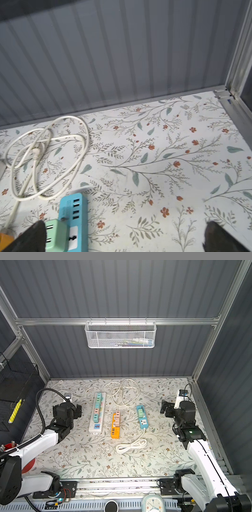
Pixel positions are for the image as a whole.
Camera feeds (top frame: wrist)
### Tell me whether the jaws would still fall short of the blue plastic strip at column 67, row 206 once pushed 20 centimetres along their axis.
no

